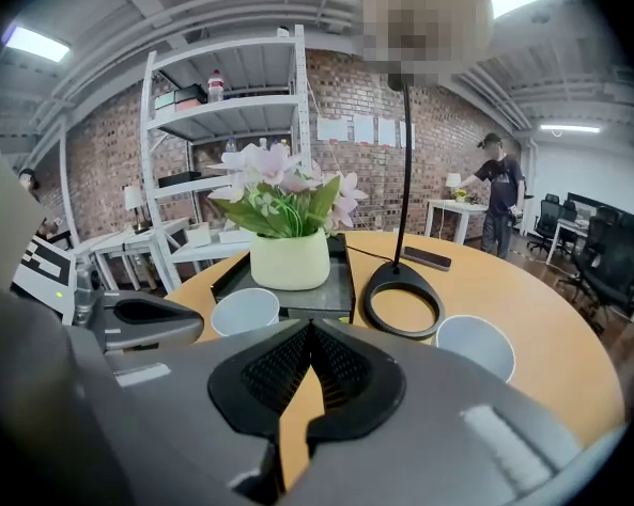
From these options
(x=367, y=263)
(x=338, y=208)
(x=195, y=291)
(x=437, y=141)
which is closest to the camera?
(x=338, y=208)

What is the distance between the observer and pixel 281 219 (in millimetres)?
200

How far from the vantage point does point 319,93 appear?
106.1cm

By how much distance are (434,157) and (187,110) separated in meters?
2.39

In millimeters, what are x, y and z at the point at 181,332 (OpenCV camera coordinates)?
(-124, 76, 115)

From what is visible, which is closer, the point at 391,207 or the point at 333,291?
the point at 333,291

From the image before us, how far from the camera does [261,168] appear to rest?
0.15m

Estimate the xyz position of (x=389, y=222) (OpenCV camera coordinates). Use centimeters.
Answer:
(83.2, -33.9, 173.3)

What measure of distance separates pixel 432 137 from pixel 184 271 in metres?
3.23

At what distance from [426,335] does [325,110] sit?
1.69 m

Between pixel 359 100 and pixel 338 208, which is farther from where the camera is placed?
pixel 359 100

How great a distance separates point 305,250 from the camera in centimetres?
20.6

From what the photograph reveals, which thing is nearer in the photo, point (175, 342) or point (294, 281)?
point (175, 342)

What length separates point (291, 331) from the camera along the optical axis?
3.58 inches

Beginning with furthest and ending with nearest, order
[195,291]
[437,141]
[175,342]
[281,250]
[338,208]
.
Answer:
[437,141] > [195,291] > [338,208] > [281,250] > [175,342]

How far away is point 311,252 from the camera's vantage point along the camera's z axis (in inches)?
8.25

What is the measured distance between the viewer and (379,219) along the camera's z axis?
66.54 inches

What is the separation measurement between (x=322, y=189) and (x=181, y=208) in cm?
166.5

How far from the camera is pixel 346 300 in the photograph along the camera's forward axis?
206mm

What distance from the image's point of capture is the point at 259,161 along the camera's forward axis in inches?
5.95

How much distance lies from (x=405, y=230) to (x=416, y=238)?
4.775ft

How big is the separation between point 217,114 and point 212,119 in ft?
0.27

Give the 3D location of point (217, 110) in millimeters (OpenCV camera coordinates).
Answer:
(-515, -733, 567)
